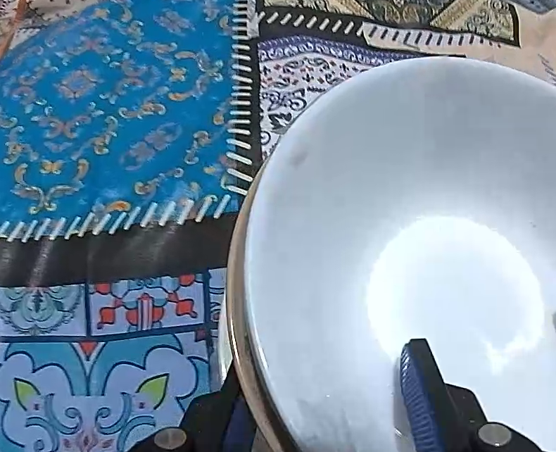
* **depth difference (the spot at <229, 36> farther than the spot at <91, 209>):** 7.3cm
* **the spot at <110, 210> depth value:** 23.2cm
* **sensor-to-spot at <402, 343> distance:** 12.6cm
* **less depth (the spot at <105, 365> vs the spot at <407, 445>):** The spot at <407, 445>
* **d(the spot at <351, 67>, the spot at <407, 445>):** 25.2cm
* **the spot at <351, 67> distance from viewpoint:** 28.7cm
